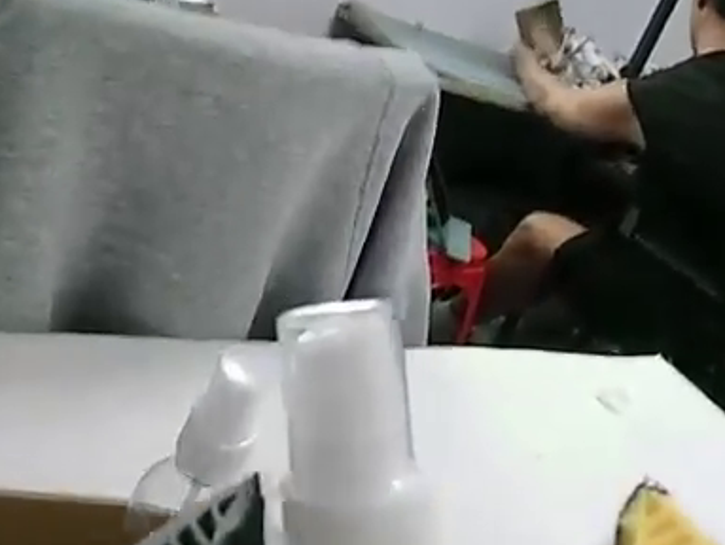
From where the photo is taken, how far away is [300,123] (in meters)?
0.491

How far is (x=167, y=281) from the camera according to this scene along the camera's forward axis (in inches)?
20.59

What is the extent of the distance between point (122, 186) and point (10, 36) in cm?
10.4

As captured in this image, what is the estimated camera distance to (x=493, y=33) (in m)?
2.400

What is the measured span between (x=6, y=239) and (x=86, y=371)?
0.085 meters

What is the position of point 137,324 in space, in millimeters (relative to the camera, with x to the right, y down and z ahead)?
(-141, 33, 531)

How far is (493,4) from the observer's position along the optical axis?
7.769ft

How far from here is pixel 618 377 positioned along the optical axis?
0.643 meters

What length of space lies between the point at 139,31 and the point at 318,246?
6.82 inches

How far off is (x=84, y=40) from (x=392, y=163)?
199 millimetres

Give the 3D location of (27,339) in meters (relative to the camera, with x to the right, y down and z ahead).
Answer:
(-0.190, 0.038, 0.477)

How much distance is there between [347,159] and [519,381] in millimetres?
203

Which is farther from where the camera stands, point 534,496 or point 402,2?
point 402,2

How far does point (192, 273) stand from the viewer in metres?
0.529

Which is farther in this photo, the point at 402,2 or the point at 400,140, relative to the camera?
the point at 402,2

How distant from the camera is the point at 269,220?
52.8cm

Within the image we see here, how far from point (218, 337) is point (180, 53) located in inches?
7.18

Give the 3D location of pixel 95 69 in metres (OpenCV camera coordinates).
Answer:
(-0.136, -0.103, 0.439)

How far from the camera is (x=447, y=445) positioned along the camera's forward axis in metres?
0.507

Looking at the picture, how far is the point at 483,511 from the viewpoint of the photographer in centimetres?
46.4

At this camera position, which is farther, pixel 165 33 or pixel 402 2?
pixel 402 2
